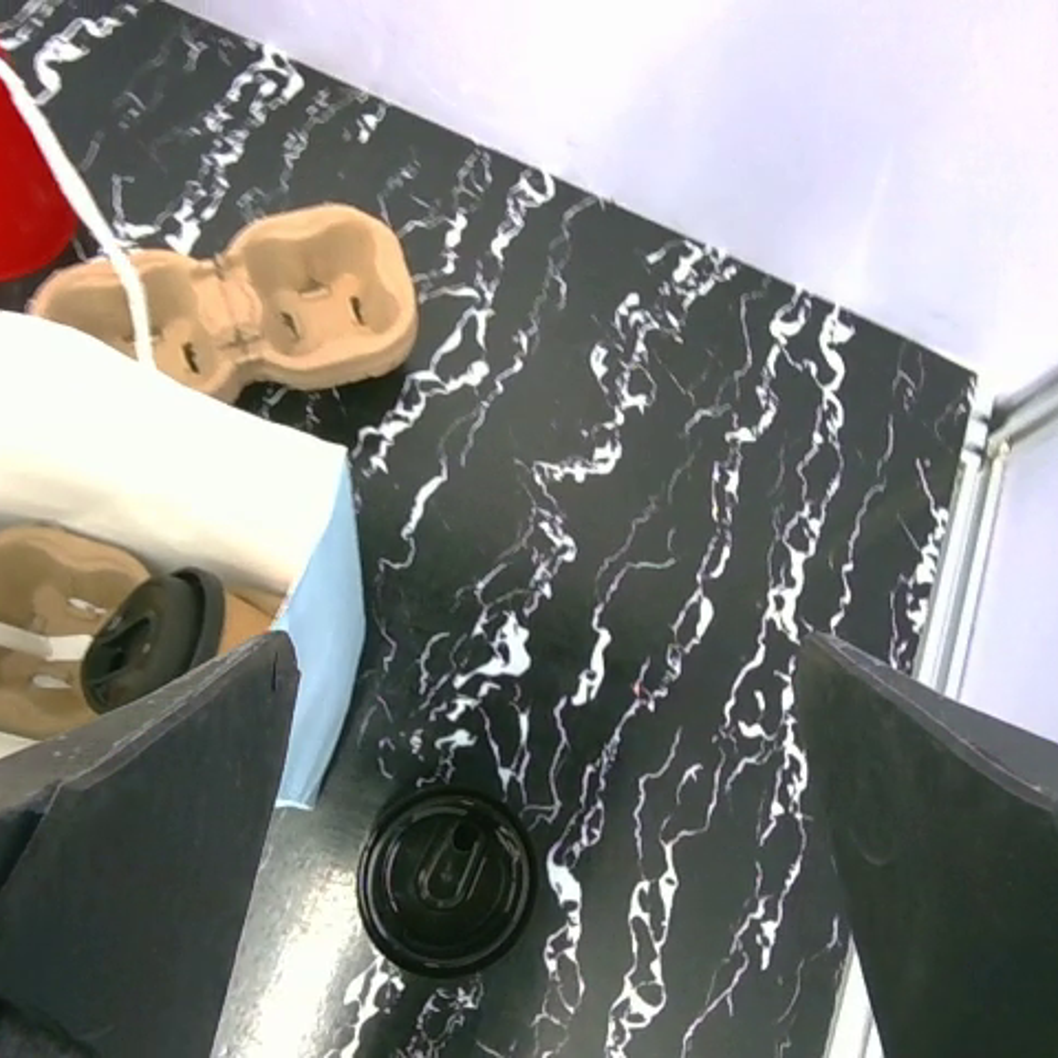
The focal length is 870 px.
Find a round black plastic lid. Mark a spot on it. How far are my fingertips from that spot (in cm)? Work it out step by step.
Where the fingertips would meet: pixel (542, 651), depth ≈ 14.9 cm
Round black plastic lid: pixel (446, 878), depth ≈ 43.2 cm
Ahead = object depth − fingertip depth = 43.2 − 14.9 = 28.3 cm
Right of the fingertips ≈ -5.2 cm
Down from the fingertips ≈ 15.1 cm
Straight-line distance = √(ahead² + right² + down²) = √(28.3² + (-5.2)² + 15.1²) = 32.5 cm
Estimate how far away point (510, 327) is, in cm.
61.3
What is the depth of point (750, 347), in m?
0.65
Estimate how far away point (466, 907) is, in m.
0.43
